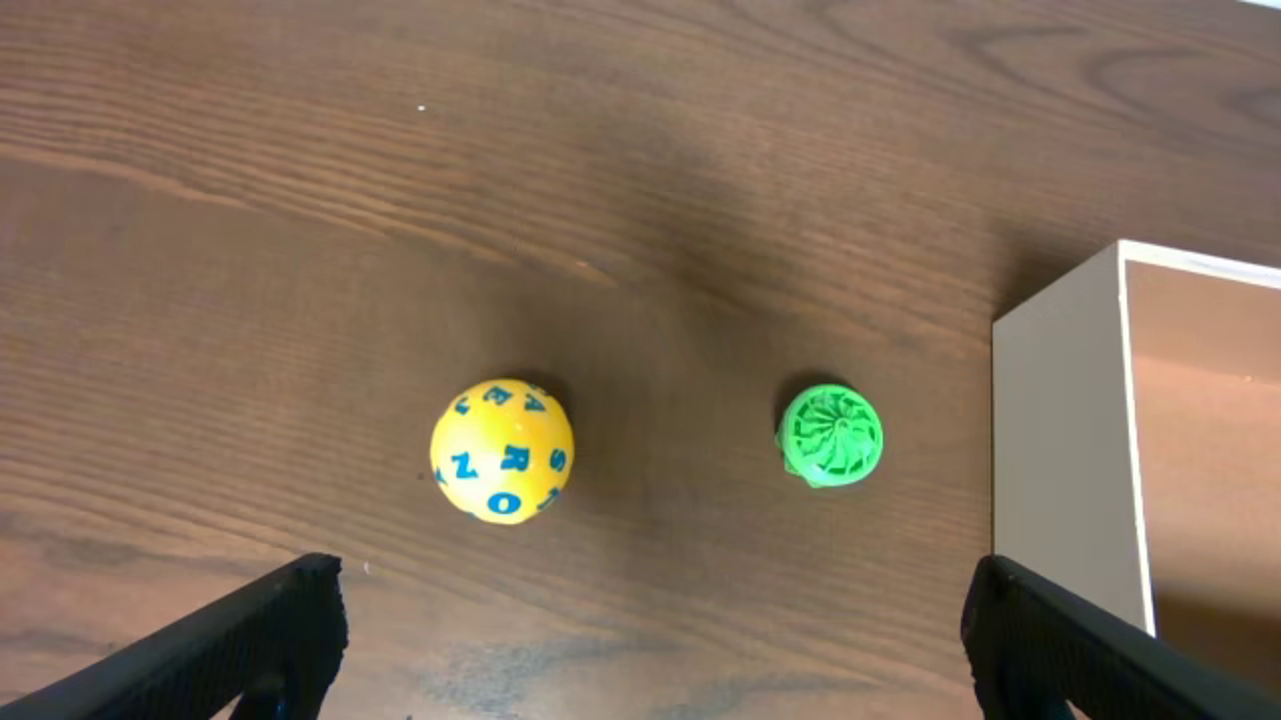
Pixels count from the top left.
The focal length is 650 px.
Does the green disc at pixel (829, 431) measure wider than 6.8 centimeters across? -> Nope
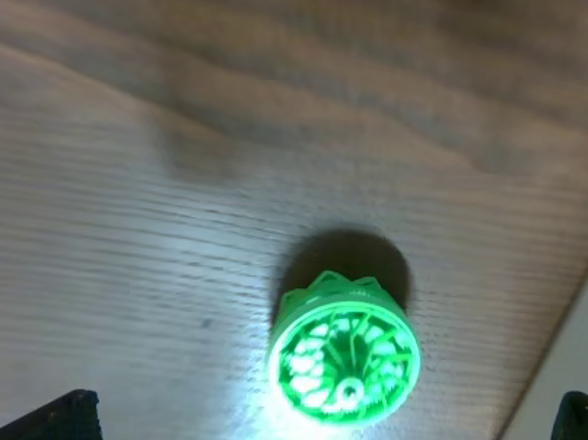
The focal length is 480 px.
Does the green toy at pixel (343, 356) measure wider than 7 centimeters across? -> Nope
